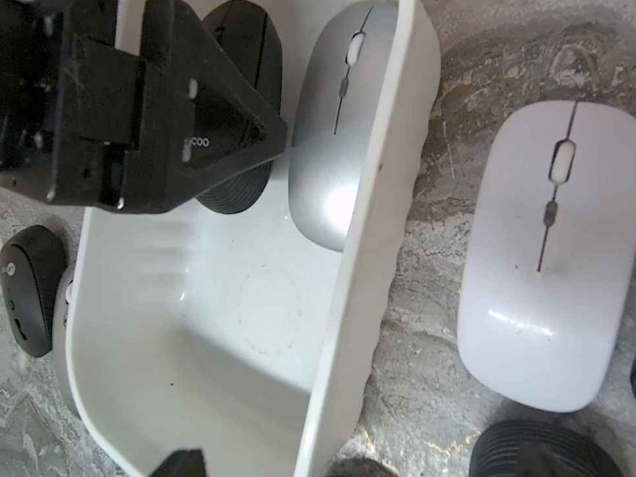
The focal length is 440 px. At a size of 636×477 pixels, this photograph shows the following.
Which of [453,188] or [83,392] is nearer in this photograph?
[453,188]

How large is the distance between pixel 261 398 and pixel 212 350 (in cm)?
4.5

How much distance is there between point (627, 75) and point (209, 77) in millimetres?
161

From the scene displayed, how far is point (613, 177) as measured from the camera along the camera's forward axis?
0.467 feet

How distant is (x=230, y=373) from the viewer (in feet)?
0.892

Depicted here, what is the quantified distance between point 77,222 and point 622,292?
14.88 inches

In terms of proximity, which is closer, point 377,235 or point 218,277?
point 377,235

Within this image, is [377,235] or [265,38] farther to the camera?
[265,38]

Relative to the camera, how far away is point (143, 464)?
0.220 metres

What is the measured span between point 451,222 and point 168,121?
0.124 metres

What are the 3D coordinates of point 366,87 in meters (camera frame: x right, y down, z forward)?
(0.022, -0.064, 0.194)

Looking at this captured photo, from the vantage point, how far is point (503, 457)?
161mm

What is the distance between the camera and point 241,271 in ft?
0.877

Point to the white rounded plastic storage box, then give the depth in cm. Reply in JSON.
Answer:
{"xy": [238, 323], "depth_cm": 26.8}

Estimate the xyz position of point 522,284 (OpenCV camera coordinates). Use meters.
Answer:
(0.076, 0.016, 0.157)

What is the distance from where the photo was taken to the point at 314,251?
0.238 m

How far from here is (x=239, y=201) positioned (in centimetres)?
23.6

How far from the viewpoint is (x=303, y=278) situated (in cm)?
24.2
